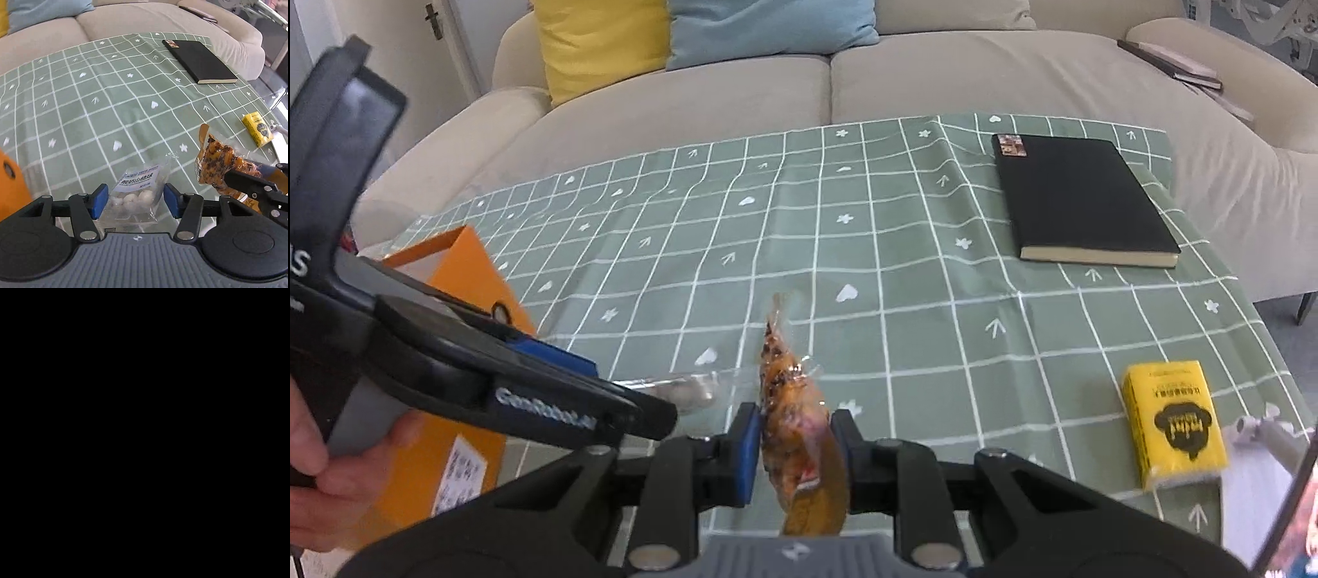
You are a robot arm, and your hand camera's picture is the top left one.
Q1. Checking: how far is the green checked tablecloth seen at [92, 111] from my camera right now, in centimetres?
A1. About 27.5cm

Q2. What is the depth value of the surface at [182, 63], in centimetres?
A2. About 37.5cm

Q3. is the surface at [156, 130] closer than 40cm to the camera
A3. Yes

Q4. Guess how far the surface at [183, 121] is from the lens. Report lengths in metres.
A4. About 0.286m

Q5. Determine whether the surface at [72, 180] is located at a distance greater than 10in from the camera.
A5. No

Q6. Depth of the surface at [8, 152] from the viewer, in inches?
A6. About 8.5in

